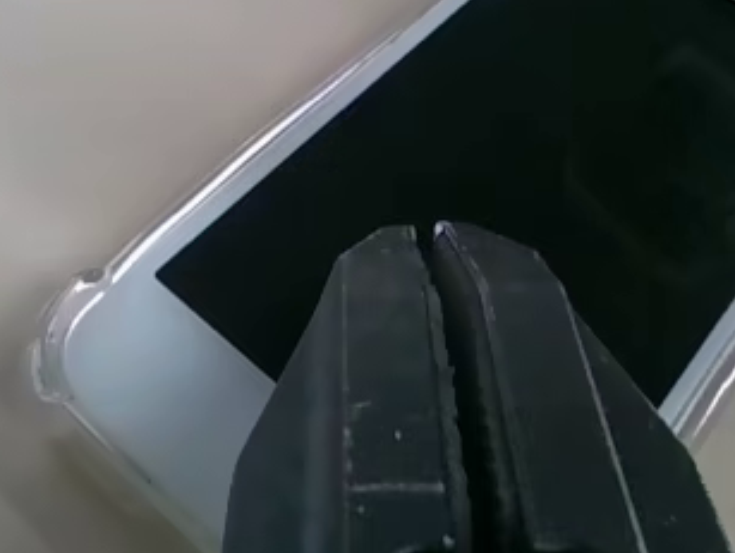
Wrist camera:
The surface at (99, 202) — depth? No need to be exact.
Roughly 4 inches.

Find the distance between the surface at (199, 49) and the camera. No need to be exact.
Roughly 5 inches.

Give me the direct distance from the surface at (611, 424) to the surface at (123, 511). No need to be exact.
Roughly 2 inches.

What depth would a depth sensor at the camera report for the surface at (123, 511)? No need to be exact.
Roughly 4 inches.

Find the depth of the surface at (128, 226). No need to be exact.
Roughly 4 inches.

From this vantage point, how far off is the surface at (659, 41)? No need to be exact.
Roughly 5 inches.

How distant is the surface at (381, 496) from the surface at (199, 49)? No need to be exact.
Roughly 3 inches.

